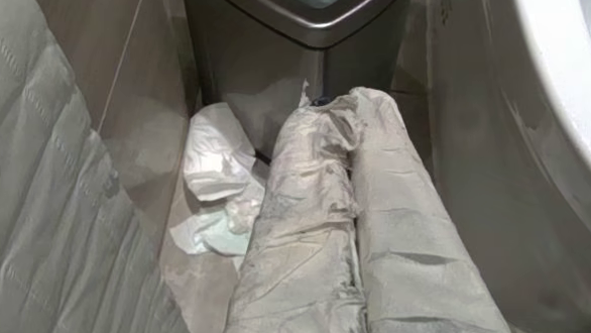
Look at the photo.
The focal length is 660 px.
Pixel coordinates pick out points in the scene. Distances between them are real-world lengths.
1. Judging from the image, how far is pixel (325, 56) from pixel (580, 178)?
about 28.9cm
2. Which one is less deep in the scene, pixel (45, 185) or pixel (111, 208)?
pixel (45, 185)
3. Let me know the depth of pixel (564, 261).
about 48.3cm
4. how far away is pixel (325, 56) from the camera in this shot
about 62.2cm
5. please estimate depth for pixel (129, 212)
about 34.8cm
6. What distance is pixel (580, 178) from the camera at?
about 39.6cm
